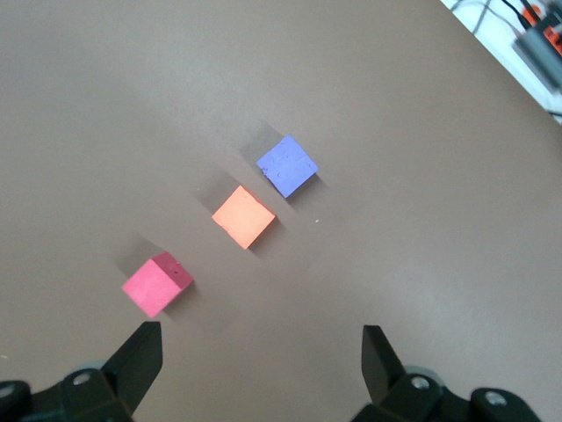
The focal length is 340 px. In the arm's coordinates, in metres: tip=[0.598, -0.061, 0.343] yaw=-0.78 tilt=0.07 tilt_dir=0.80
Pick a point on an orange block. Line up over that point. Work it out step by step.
Orange block: pixel (242, 215)
Where the gripper would land: (277, 251)
Gap right in the image ~ -0.044 m
Gap up in the image ~ 0.056 m
Image right, in the arm's axes = (cos(yaw), sin(yaw)) = (cos(-0.78), sin(-0.78)) = (0.711, -0.703)
Image up, in the arm's axes = (-sin(yaw), cos(yaw)) = (0.703, 0.711)
Move = gap right * image right + gap up * image up = -0.044 * (0.711, -0.703) + 0.056 * (0.703, 0.711) = (0.008, 0.071) m
Target = tip + move = (0.598, -0.061) + (0.008, 0.071) = (0.606, 0.010) m
Length of the move = sqrt(0.008**2 + 0.071**2) = 0.071 m
Already lined up (within 0.02 m)? 0.071 >= 0.02, so no
